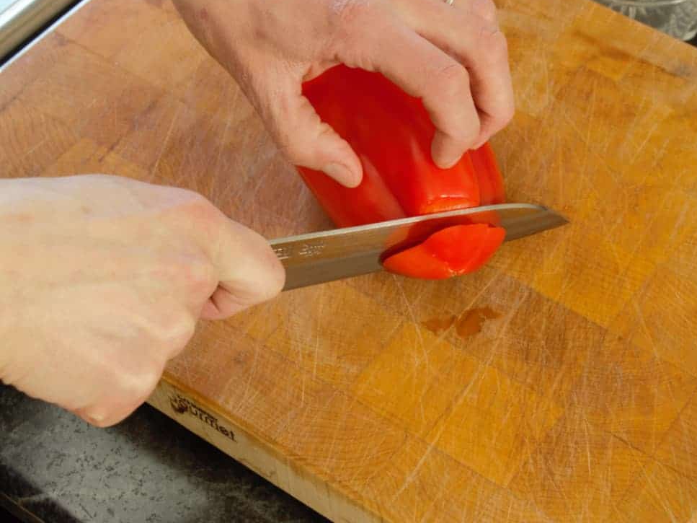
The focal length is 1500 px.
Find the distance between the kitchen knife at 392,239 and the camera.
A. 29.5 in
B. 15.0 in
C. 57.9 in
A.
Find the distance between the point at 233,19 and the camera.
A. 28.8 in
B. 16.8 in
A.
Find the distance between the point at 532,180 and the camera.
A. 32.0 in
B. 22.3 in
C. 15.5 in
A.
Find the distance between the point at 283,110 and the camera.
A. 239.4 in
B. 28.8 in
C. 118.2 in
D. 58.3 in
B.
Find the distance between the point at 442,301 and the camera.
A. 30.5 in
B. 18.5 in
A.
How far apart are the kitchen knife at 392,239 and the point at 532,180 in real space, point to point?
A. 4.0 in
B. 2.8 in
A.
